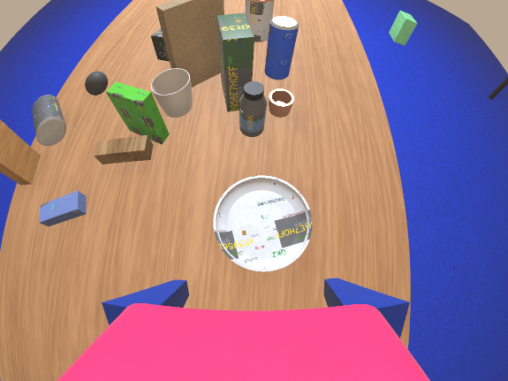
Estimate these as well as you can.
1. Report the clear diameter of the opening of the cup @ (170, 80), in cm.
6.8
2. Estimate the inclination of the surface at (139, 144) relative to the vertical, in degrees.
90
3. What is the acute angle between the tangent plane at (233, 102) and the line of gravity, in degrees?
0
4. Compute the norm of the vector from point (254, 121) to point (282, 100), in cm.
10.5
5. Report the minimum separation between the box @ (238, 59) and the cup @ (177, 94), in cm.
5.7
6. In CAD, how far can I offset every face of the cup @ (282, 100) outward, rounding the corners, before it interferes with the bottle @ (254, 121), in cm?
2.5
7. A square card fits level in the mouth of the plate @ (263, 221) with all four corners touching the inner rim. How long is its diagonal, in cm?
13.6
